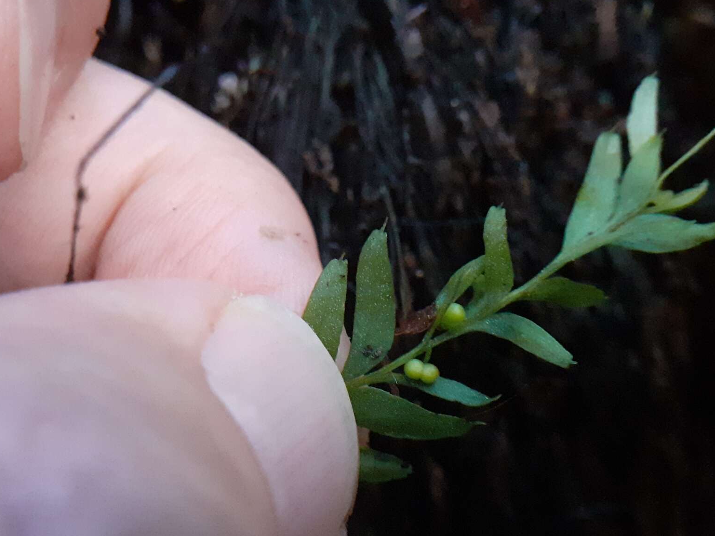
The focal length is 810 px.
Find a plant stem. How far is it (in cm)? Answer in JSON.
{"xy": [487, 311], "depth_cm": 4.8}
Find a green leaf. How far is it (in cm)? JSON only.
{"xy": [371, 308], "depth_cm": 4.6}
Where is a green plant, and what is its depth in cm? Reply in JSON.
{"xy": [494, 290], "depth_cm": 4.7}
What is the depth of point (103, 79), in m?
0.060
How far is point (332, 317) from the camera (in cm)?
4.5
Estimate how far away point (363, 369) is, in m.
0.047
